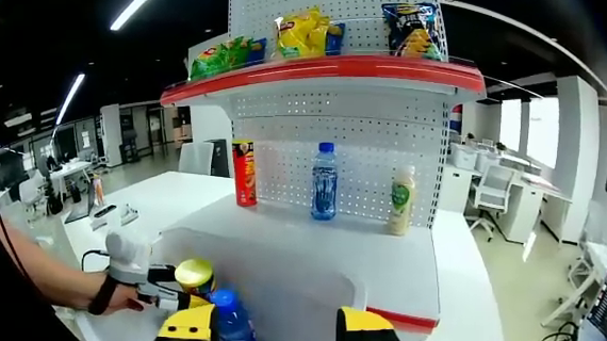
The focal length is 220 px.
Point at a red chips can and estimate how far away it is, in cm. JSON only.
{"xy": [244, 173], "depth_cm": 67.9}
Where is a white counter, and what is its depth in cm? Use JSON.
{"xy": [356, 248], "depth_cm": 47.7}
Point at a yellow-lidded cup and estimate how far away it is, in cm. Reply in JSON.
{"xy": [194, 273], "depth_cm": 35.0}
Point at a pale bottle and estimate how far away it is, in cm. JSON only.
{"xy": [400, 200], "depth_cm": 47.9}
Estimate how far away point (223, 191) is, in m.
1.356
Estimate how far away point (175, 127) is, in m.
5.712
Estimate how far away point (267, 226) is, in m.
0.590
